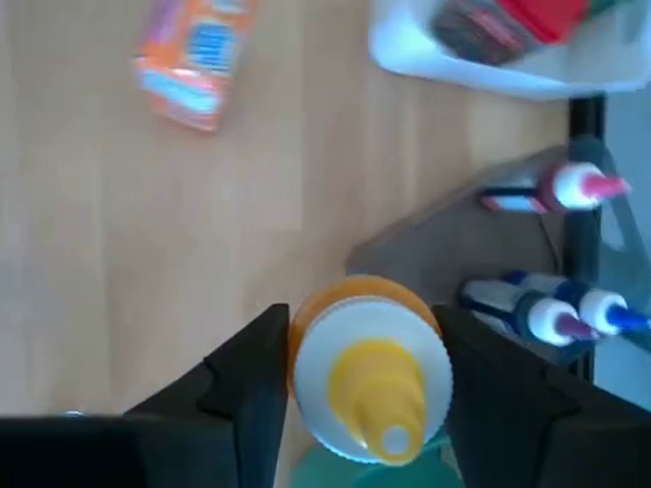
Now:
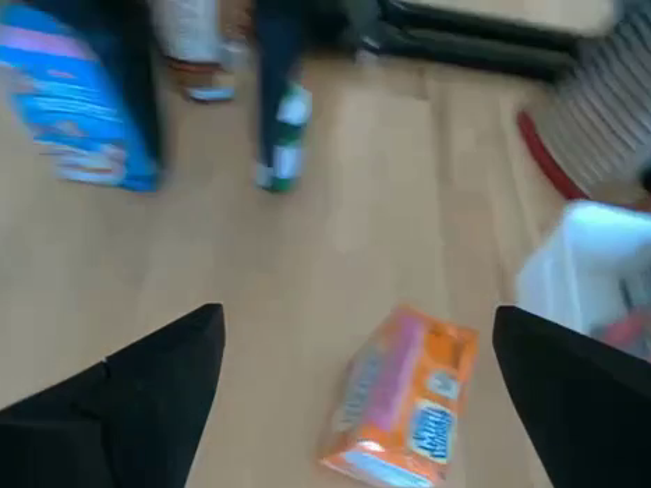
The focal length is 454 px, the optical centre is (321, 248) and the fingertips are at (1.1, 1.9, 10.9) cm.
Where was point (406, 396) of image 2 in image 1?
[183, 12]
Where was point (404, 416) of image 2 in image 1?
[181, 32]
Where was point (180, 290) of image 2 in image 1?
out of view
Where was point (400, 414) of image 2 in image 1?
[177, 30]
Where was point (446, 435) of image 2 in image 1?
[223, 50]
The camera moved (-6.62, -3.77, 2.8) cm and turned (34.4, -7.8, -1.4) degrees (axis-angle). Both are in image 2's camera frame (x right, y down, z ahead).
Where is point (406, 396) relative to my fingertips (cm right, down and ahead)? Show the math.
Match in image 1: (183, 12)
Lens distortion: small
Without the rotation = (183, 12) rotated by (-34.4, 7.8, 1.4) degrees = (263, 304)
Disparity in x = 263 − 406 = -143 px
Pixels from centre = 263 − 321 = -58 px
Depth = (focal length × move right − pixels from centre × move ahead) / disparity = (454 × (-6.62) − (-58) × 2.8) / (-143) = (-3005.48 − (-162.4)) / (-143) = -2843.08 / (-143) = 19.9 cm
Right of the camera = (x − centre x) × depth / focal length = (406 − 321) × 19.9 / 454 = 3.7 cm
Down from the camera = (y − centre y) × depth / focal length = (396 − 248) × 19.9 / 454 = 6.5 cm
Offset = (right, down, depth) − fingertips = (3.7, 6.5, 19.9) − (1.1, 1.9, 10.9) = (2.6, 4.6, 9.0) cm
Between the fingers? no
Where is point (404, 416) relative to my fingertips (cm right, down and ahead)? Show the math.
Match in image 1: (181, 32)
Lens distortion: small
Without the rotation = (181, 32) rotated by (-34.4, 7.8, 1.4) degrees = (258, 320)
Disparity in x = 258 − 404 = -146 px
Pixels from centre = 258 − 321 = -63 px
Depth = (focal length × move right − pixels from centre × move ahead) / disparity = (454 × (-6.62) − (-63) × 2.8) / (-146) = (-3005.48 − (-176.4)) / (-146) = -2829.08 / (-146) = 19.4 cm
Right of the camera = (x − centre x) × depth / focal length = (404 − 321) × 19.4 / 454 = 3.5 cm
Down from the camera = (y − centre y) × depth / focal length = (416 − 248) × 19.4 / 454 = 7.2 cm
Offset = (right, down, depth) − fingertips = (3.5, 7.2, 19.4) − (1.1, 1.9, 10.9) = (2.4, 5.3, 8.5) cm
Between the fingers? no
